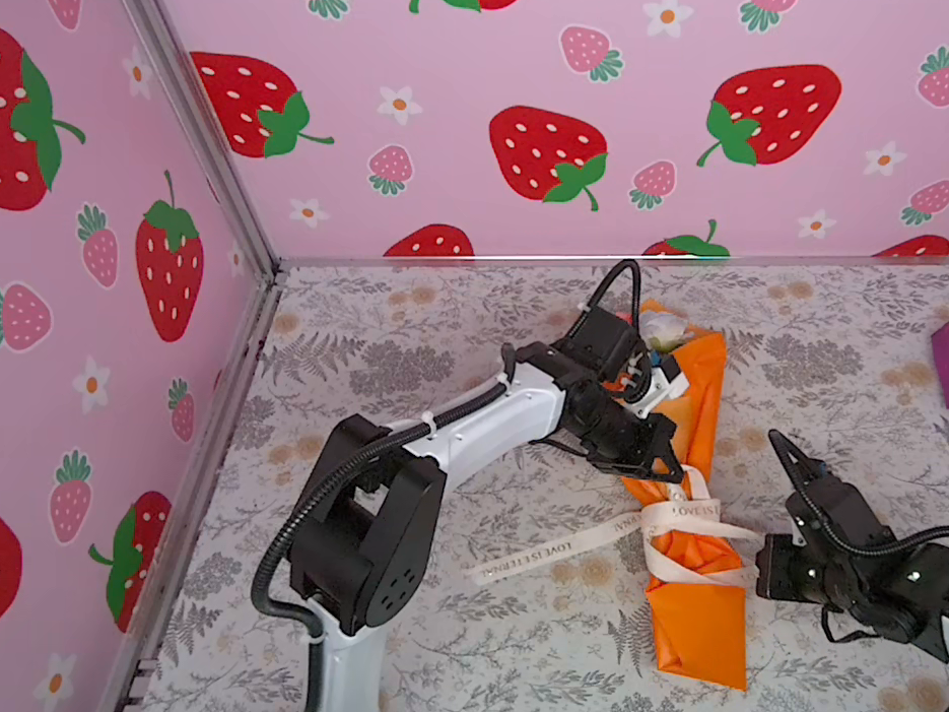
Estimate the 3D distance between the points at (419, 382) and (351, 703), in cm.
53.9
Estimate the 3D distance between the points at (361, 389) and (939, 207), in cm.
95.4
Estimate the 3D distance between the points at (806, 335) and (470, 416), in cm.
71.5
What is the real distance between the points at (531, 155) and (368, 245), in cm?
33.0
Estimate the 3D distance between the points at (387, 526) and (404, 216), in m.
0.774
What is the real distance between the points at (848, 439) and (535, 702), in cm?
53.7
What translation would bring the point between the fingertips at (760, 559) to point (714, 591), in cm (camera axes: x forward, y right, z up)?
-3.1, -6.0, -2.7
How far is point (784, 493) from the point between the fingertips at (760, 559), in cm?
13.6
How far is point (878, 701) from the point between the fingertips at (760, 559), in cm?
19.1
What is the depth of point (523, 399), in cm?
63.7
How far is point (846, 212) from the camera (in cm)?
121.8
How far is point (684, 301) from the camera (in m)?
1.196
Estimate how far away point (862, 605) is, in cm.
63.8
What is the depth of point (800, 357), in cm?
112.3
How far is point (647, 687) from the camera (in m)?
0.825
